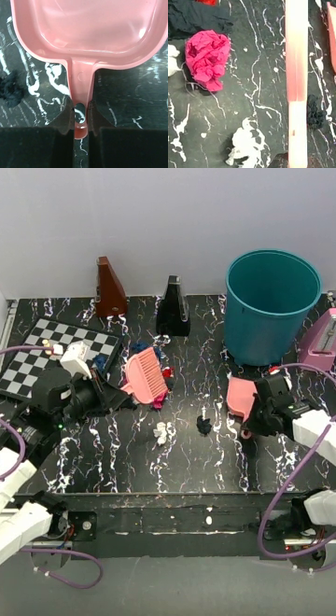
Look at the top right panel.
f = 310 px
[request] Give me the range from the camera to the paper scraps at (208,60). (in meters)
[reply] 0.359 m.
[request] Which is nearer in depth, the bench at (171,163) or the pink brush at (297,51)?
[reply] The pink brush.
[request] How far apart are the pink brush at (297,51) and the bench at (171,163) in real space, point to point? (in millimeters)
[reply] 249 mm.
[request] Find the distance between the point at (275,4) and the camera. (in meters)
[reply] 0.466 m.
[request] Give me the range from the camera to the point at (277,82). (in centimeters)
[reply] 43.1 cm.
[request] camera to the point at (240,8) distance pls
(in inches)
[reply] 17.2 in.
